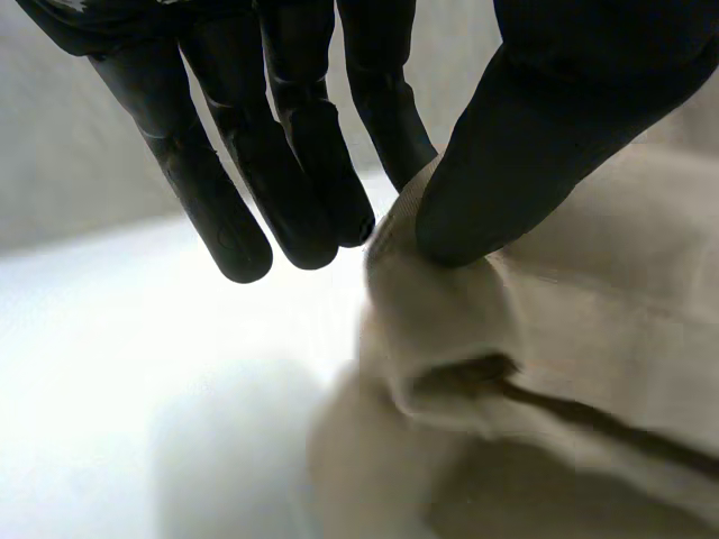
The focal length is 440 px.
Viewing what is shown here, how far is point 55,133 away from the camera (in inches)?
23.44

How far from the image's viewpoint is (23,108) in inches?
22.45

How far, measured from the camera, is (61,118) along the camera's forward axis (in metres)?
0.59

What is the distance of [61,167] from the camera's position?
0.61m

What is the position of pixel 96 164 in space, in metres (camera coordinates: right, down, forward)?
(-0.382, -0.157, 0.631)

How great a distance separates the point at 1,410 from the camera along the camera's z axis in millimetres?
351

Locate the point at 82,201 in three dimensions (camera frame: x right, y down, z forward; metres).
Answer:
(-0.406, -0.105, 0.639)

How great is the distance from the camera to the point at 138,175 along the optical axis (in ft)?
2.17

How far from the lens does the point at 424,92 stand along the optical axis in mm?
840

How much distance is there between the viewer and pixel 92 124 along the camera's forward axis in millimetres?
611

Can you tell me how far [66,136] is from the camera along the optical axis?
603mm
